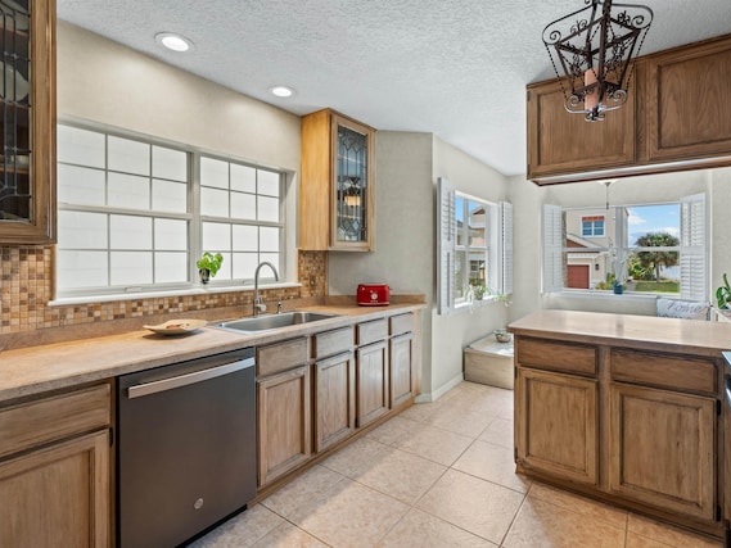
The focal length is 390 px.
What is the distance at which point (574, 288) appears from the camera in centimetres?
528

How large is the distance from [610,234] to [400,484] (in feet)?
14.3

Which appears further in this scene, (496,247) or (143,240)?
(496,247)

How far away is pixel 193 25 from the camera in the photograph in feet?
6.67

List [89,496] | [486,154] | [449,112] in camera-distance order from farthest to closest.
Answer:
[486,154]
[449,112]
[89,496]

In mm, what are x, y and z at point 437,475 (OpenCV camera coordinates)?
(453, 1268, 2438)

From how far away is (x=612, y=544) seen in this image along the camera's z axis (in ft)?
5.96

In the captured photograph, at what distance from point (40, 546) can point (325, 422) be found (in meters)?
1.50

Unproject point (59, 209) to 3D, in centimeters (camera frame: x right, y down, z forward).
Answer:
(-164, -35, 210)

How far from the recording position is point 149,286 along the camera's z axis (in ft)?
8.16

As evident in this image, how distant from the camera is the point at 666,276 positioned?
15.4 feet

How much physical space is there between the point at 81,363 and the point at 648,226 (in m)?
5.71

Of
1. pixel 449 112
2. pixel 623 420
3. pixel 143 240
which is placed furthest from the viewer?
pixel 449 112

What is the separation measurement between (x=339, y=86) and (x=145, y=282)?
6.09 ft

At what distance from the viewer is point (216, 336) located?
2115mm

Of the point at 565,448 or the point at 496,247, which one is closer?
the point at 565,448

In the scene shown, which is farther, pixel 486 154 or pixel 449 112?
pixel 486 154

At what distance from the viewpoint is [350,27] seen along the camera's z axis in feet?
6.74

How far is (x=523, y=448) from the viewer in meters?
2.35

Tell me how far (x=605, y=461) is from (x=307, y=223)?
2.58 metres

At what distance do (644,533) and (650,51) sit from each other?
8.55 ft

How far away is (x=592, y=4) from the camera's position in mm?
1319

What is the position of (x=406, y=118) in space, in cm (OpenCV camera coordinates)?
(36, -134, 334)
